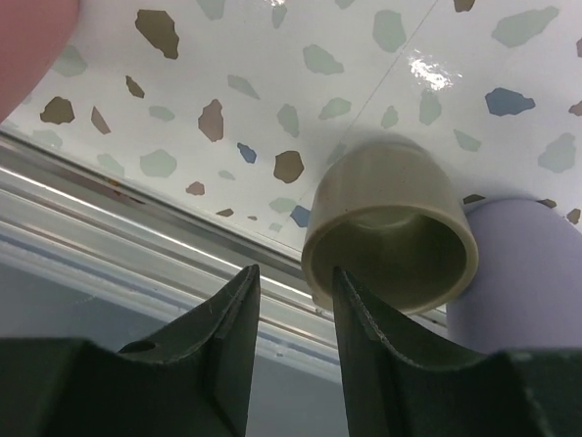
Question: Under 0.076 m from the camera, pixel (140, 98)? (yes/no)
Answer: No

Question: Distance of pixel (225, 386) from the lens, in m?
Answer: Around 0.082 m

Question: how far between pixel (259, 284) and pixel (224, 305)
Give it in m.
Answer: Around 0.044 m

